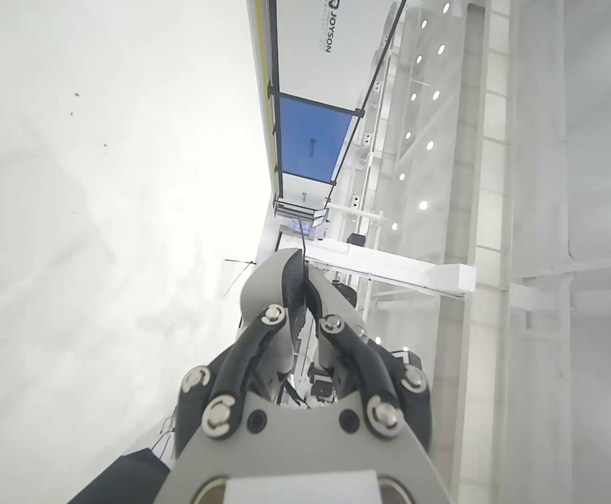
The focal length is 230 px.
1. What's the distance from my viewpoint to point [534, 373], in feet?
It's roughly 11.1 feet from the lens.
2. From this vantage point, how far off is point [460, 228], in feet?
17.9 feet from the camera.
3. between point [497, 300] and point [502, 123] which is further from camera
Point [502, 123] is farther.
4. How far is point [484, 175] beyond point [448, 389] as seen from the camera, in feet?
2.7 feet.
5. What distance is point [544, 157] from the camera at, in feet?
Maybe 14.6 feet.
